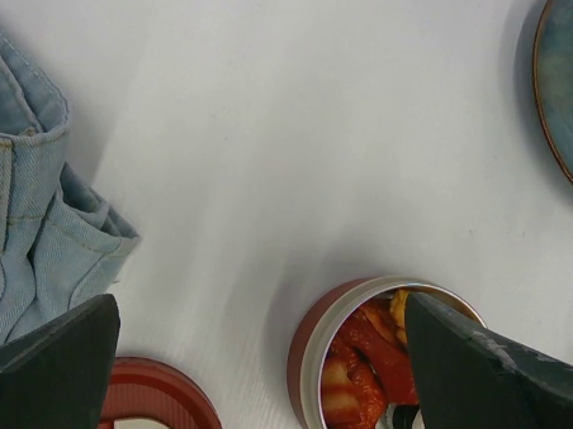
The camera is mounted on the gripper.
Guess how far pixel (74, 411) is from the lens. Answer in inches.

Roughly 4.3 inches

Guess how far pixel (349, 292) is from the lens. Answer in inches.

Roughly 10.9 inches

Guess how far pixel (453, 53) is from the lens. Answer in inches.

Roughly 14.0 inches

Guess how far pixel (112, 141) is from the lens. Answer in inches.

Roughly 11.0 inches

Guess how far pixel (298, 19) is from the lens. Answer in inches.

Roughly 12.8 inches

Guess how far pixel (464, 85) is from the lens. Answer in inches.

Roughly 14.0 inches

